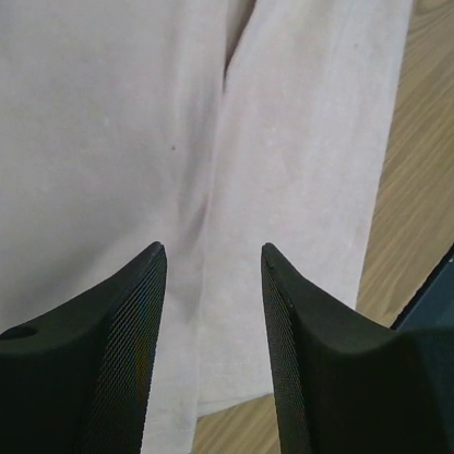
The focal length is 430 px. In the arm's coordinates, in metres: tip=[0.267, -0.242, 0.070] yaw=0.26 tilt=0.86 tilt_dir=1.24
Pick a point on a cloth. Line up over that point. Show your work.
Cloth: pixel (186, 87)
Where the gripper would land: (150, 220)
Gap right in the picture ≈ 0.019 m
Gap up in the picture ≈ 0.058 m
Picture right, in the arm's axes = (cos(yaw), sin(yaw)) = (cos(0.26), sin(0.26)) = (0.966, 0.257)
Picture up, in the arm's axes = (-sin(yaw), cos(yaw)) = (-0.257, 0.966)
Move = gap right · picture right + gap up · picture up = 0.019 · (0.966, 0.257) + 0.058 · (-0.257, 0.966) = (0.003, 0.061) m
Goal = tip + move = (0.267, -0.242) + (0.003, 0.061) = (0.270, -0.181) m
Length of the move = √(0.003² + 0.061²) = 0.061 m
Lined up to begin with (within 0.02 m)? 0.061 ≥ 0.02, so no
